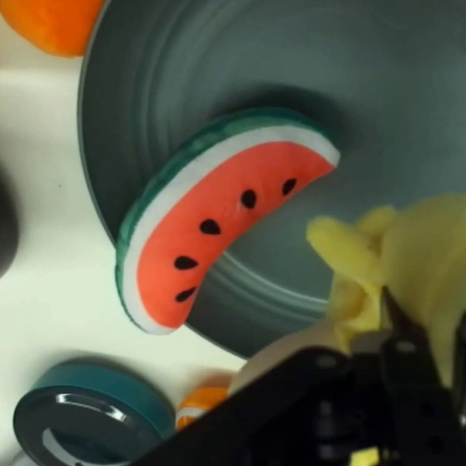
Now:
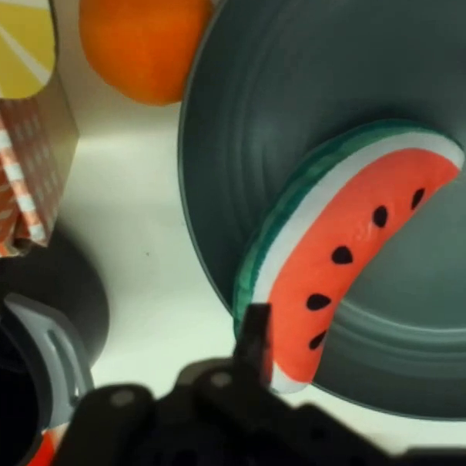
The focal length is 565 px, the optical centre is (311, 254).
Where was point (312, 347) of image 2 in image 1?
[179, 300]
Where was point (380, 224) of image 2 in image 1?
[248, 205]
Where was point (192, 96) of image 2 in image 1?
[92, 57]
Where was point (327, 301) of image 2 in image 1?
[195, 264]
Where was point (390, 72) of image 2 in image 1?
[289, 61]
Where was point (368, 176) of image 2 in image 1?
[241, 161]
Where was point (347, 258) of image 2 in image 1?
[215, 230]
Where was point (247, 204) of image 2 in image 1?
[147, 159]
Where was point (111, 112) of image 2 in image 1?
[28, 49]
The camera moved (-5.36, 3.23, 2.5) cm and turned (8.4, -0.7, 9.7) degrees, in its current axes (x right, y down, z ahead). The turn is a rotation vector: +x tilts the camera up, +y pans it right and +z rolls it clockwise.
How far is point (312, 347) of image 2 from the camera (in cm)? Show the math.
Same point in image 1: (179, 300)
Lens distortion: small
With the camera's turn undone = (179, 300) rotated by (-8.4, 0.7, -9.7) degrees = (200, 406)
Shift in x = 200 − 312 = -112 px
Pixels from centre = 200 − 311 = -111 px
Depth = (focal length × move right − pixels from centre × move ahead) / shift = (565 × (-5.36) − (-111) × 2.5) / (-112) = (-3028.4 − (-277.5)) / (-112) = -2750.9 / (-112) = 24.6 cm
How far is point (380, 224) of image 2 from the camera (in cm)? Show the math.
Same point in image 1: (248, 205)
Lens distortion: small
With the camera's turn undone = (248, 205) rotated by (-8.4, 0.7, -9.7) degrees = (255, 298)
Shift in x = 255 − 380 = -125 px
Pixels from centre = 255 − 311 = -56 px
Depth = (focal length × move right − pixels from centre × move ahead) / shift = (565 × (-5.36) − (-56) × 2.5) / (-125) = (-3028.4 − (-140)) / (-125) = -2888.4 / (-125) = 23.1 cm
